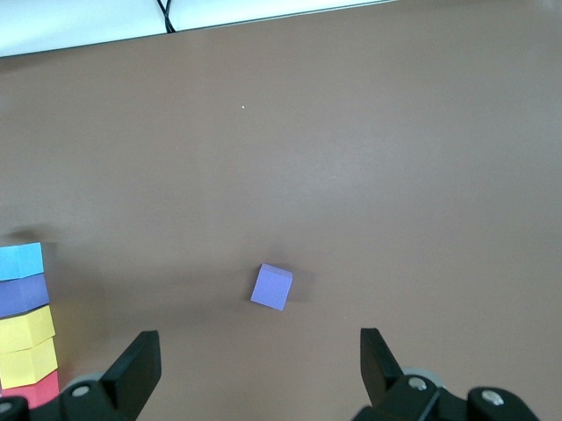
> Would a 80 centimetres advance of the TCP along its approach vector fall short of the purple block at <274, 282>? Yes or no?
no
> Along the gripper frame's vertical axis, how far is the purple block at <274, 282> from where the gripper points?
down by 11.5 centimetres
